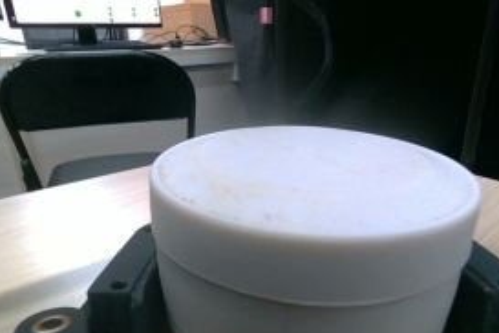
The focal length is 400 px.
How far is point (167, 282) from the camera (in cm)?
7.3
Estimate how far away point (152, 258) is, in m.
0.08
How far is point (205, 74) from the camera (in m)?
1.69
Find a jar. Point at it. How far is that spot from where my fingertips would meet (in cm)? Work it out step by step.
Where the fingertips would meet: pixel (289, 246), depth ≈ 11.4 cm
Jar: pixel (315, 275), depth ≈ 5.6 cm
Forward = object depth − fingertip depth = 5.6 − 11.4 = -5.8 cm
Right of the fingertips ≈ -0.1 cm
Down from the fingertips ≈ 0.0 cm
Distance = √(forward² + right² + down²) = √((-5.8)² + (-0.1)² + 0.0²) = 5.8 cm
